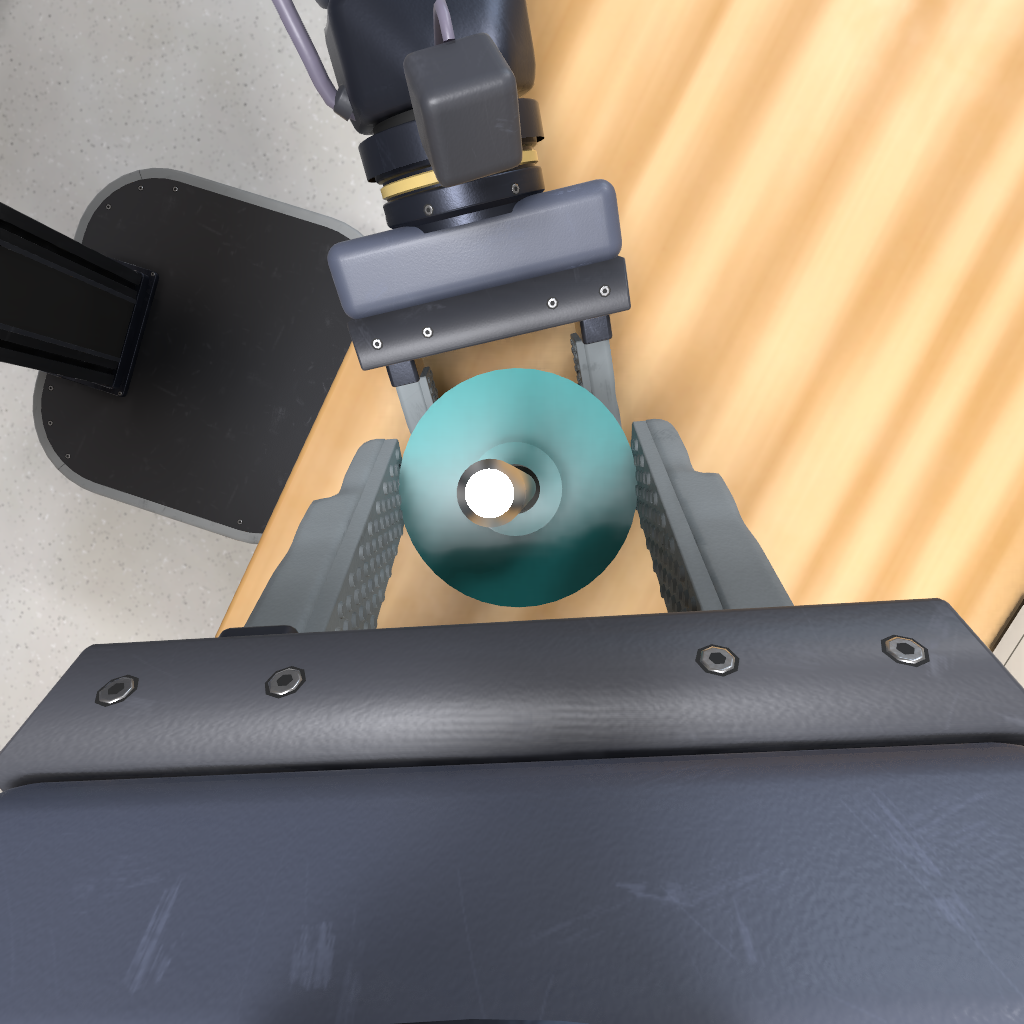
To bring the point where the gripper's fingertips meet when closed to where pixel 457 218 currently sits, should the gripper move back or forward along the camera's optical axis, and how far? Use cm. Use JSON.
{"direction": "forward", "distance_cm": 5.7}

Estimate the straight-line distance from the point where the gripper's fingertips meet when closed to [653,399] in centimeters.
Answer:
17.9

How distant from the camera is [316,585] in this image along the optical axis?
108 mm

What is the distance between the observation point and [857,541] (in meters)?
0.318

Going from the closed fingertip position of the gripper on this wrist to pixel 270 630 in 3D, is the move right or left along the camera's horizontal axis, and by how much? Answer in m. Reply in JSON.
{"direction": "left", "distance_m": 0.038}

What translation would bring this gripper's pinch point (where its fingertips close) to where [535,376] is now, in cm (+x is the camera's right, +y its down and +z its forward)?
(0.5, -2.1, -1.1)

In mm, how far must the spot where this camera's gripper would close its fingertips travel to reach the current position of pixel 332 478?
195

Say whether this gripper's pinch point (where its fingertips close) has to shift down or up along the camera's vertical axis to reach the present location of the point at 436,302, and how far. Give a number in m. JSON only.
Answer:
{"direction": "up", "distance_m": 0.068}

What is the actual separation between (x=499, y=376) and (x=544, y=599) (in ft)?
0.187

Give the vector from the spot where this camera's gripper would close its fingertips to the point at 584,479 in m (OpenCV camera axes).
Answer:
(0.017, 0.005, -0.010)

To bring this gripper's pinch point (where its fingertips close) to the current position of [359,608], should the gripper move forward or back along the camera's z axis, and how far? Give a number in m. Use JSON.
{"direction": "back", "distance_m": 0.045}

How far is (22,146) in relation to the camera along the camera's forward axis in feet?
3.701

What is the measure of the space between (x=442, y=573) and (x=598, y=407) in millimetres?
57

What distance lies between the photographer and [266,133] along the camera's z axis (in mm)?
1102

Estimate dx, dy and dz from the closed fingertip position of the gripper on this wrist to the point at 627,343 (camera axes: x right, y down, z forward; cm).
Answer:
(5.9, -7.5, 15.6)

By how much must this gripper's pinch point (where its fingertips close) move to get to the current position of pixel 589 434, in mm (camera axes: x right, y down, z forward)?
(18, -6, -11)

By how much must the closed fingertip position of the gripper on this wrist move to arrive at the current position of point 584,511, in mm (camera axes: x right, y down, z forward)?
(17, 13, -10)

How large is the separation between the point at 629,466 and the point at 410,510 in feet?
0.184

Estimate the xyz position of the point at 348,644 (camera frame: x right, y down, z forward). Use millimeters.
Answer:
(-21, 17, 77)

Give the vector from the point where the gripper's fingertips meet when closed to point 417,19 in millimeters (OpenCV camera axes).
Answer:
(-31, -143, 32)
